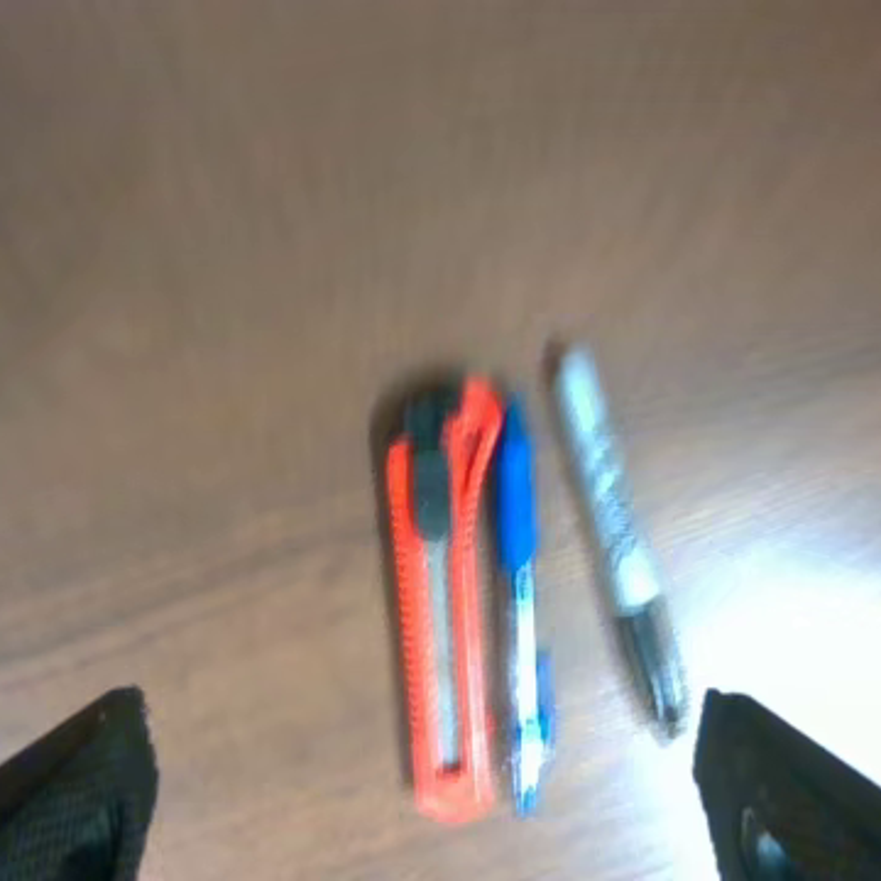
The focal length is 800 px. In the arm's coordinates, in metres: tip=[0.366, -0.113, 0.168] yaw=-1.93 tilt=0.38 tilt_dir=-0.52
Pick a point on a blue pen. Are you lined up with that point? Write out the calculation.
Blue pen: pixel (517, 488)
Going straight down, the gripper lands at: (401, 517)
Error right in the picture: about 0.038 m
Error up in the picture: about 0.010 m
Picture right, in the arm's axes = (cos(yaw), sin(yaw)) = (cos(-1.93), sin(-1.93)) = (-0.352, -0.936)
Picture up, in the arm's axes = (-sin(yaw), cos(yaw)) = (0.936, -0.352)
Move = error right * picture right + error up * picture up = 0.038 * (-0.352, -0.936) + 0.010 * (0.936, -0.352) = (-0.004, -0.039) m
Target = tip + move = (0.366, -0.113) + (-0.004, -0.039) = (0.362, -0.152) m
Distance to move = sqrt((-0.004)^2 + (-0.039)^2) = 0.039 m
Lined up (within 0.02 m)? 0.039 >= 0.02, so no
